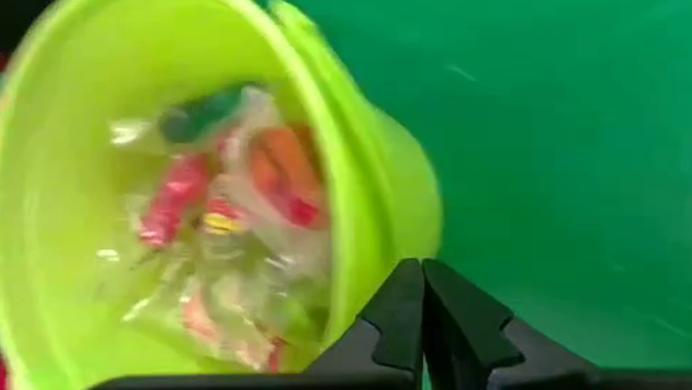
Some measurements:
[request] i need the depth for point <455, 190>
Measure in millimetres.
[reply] 200
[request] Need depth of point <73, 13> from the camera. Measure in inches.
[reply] 5.7
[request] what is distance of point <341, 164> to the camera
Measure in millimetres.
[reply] 115
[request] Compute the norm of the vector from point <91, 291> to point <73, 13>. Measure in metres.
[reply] 0.100
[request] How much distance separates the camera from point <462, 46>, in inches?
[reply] 7.7
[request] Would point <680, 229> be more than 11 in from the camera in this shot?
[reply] No.
